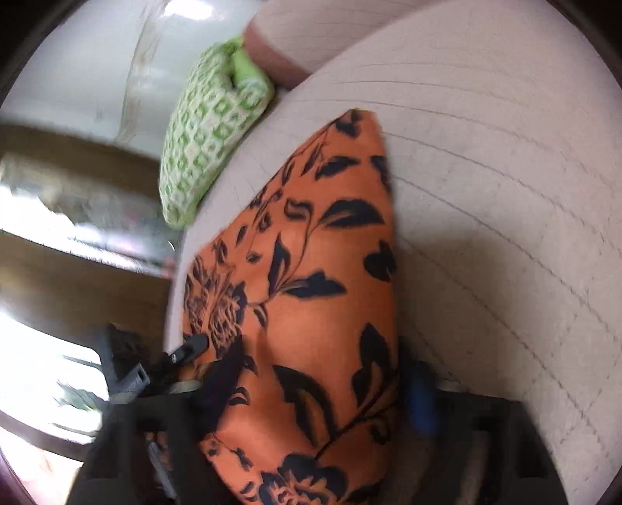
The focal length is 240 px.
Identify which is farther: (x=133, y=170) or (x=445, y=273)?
(x=133, y=170)

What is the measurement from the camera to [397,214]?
0.14 metres

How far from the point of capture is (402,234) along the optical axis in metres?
0.13

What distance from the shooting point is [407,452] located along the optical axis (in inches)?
3.27

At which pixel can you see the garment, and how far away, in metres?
(311,272), 0.109 metres

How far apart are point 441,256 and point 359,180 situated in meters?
0.06

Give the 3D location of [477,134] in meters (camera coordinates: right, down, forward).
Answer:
(0.098, -0.083, 0.102)

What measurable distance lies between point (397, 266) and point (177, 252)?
1171 millimetres

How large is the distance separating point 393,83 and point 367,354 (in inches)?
9.44

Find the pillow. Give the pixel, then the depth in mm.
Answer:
[210, 131], 440 mm

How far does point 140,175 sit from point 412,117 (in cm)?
129.6

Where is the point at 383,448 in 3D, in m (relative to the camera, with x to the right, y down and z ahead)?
(0.031, 0.078, 0.081)

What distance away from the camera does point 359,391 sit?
0.08m

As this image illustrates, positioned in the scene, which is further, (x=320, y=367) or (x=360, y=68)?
(x=360, y=68)

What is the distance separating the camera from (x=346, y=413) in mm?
80

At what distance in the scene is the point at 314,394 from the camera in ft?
0.28

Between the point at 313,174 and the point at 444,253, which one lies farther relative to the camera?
the point at 313,174

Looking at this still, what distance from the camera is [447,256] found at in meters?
0.11

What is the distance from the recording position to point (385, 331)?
9.4 cm
